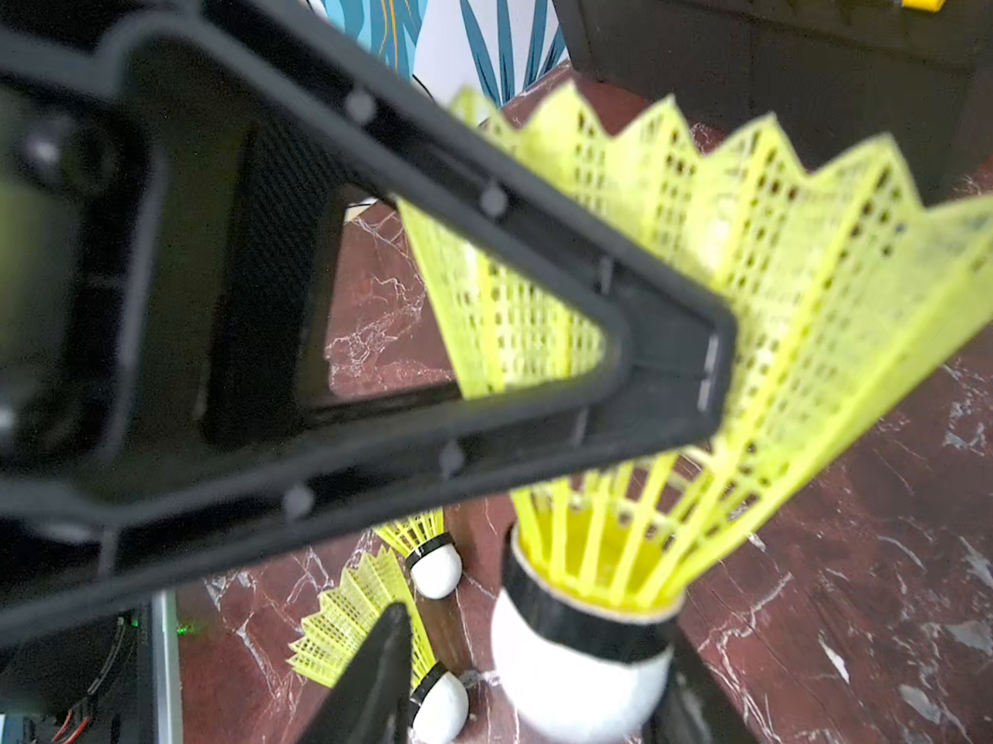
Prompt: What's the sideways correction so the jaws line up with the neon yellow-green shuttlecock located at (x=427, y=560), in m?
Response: Left 0.049 metres.

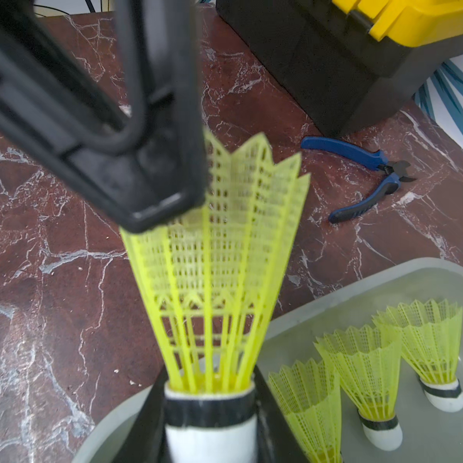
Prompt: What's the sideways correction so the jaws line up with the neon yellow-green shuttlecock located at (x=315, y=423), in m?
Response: Right 0.068 metres.

